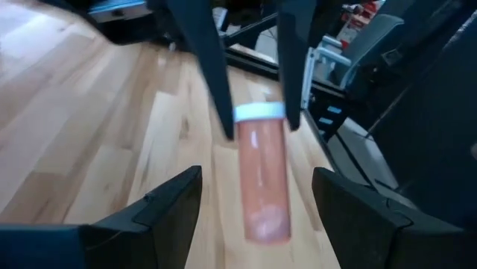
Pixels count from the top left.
State the distance between the gripper fingertips and the orange medicine bottle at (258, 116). (in cm) 2.8 cm
